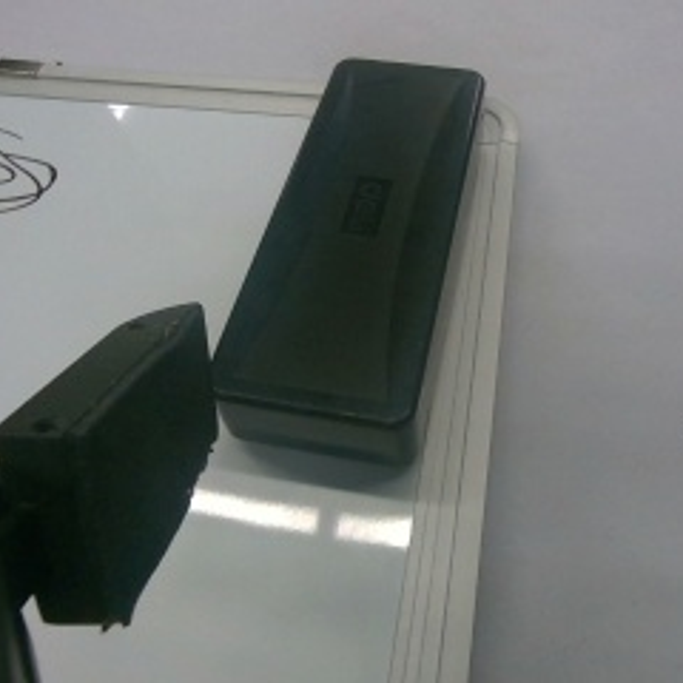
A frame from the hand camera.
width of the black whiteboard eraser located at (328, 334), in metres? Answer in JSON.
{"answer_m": 0.049}

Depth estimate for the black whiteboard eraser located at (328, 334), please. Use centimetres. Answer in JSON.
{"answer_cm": 14.7}

